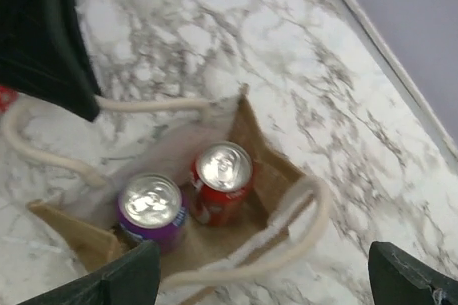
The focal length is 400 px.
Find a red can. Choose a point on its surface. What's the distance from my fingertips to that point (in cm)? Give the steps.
Where the fingertips would meet: at (264, 248), depth ≈ 14.9 cm
Red can: at (222, 173), depth ≈ 38.7 cm
Forward = object depth − fingertip depth = 38.7 − 14.9 = 23.8 cm
Right of the fingertips ≈ -5.2 cm
Down from the fingertips ≈ -4.4 cm
Total distance = √(forward² + right² + down²) = √(23.8² + (-5.2)² + (-4.4)²) = 24.8 cm
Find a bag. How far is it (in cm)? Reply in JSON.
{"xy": [246, 250], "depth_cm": 47.6}
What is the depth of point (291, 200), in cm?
33.0
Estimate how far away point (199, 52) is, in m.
0.56
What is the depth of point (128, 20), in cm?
55.0
